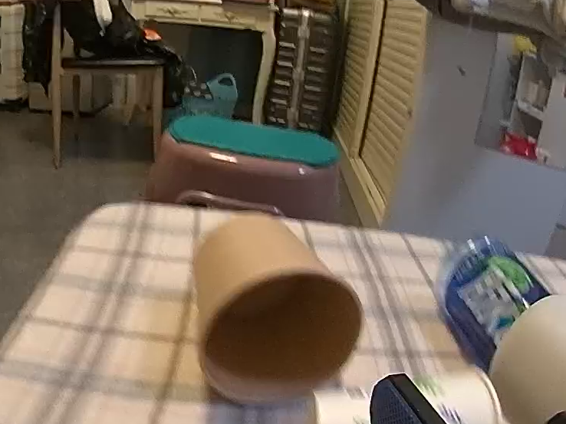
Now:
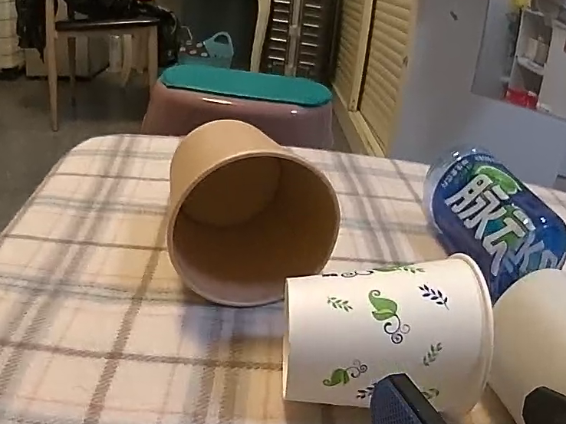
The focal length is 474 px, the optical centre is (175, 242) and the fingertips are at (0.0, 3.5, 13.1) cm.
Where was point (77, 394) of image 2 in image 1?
out of view
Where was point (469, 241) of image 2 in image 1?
[480, 334]
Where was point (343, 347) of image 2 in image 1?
out of view
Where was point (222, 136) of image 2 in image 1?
[252, 243]
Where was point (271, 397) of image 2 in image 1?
out of view
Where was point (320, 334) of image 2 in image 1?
out of view
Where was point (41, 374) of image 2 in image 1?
out of view
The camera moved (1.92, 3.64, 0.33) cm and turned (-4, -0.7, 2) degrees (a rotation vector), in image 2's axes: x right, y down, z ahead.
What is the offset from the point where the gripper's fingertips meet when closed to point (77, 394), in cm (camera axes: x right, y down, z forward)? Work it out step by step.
In image 1: out of view, so can't triangulate
Estimated depth ≈ 19.7 cm
Right of the camera ≈ -4.3 cm
Down from the camera ≈ 6.7 cm
From the fingertips = (right, down, depth) − fingertips = (-4.3, 6.7, 19.7) − (0.0, 3.5, 13.1) = (-4.3, 3.2, 6.6) cm
Between the fingers? no
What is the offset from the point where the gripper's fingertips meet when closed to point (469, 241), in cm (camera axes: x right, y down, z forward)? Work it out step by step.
In image 1: (480, 334)
Lens distortion: too large to triangulate
Estimated depth ≈ 26.1 cm
Right of the camera ≈ 18.9 cm
Down from the camera ≈ 0.0 cm
From the fingertips = (right, down, depth) − fingertips = (18.9, 0.0, 26.1) − (0.0, 3.5, 13.1) = (18.9, -3.5, 13.0) cm
Between the fingers? no
